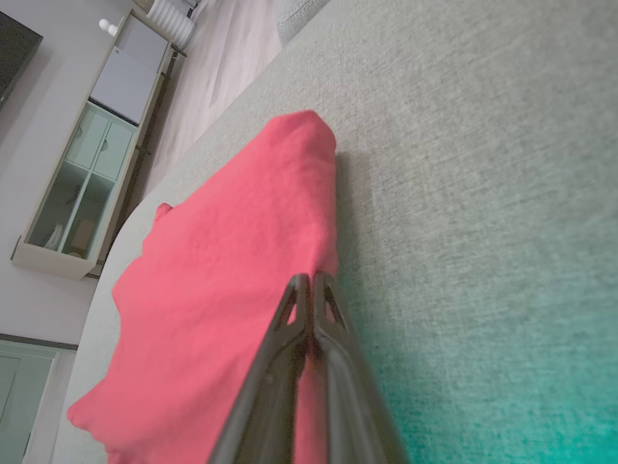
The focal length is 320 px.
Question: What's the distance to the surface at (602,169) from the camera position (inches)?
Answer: 2.9 in

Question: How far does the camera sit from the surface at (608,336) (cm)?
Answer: 6.3 cm

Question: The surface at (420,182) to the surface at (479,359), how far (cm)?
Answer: 5.8 cm

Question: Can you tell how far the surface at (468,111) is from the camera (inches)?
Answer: 4.2 in

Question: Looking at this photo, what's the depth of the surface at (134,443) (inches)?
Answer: 4.9 in

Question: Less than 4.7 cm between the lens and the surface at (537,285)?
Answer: no

